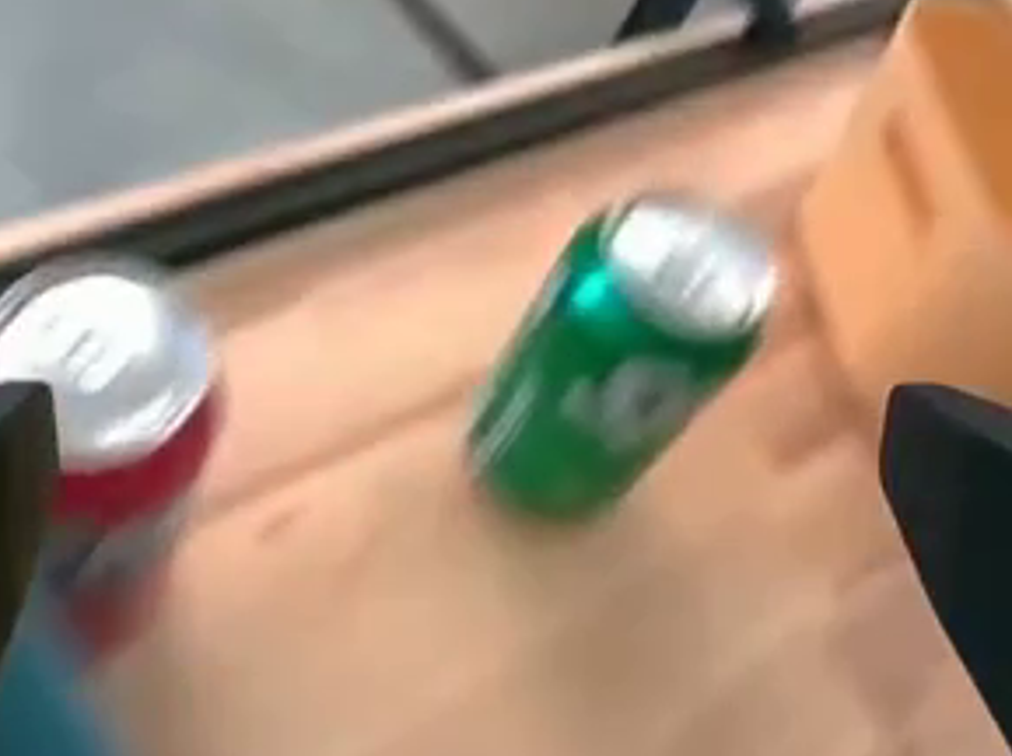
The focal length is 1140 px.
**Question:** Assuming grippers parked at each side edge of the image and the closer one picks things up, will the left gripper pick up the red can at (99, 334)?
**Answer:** Yes.

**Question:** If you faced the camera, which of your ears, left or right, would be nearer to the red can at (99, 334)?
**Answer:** Right.

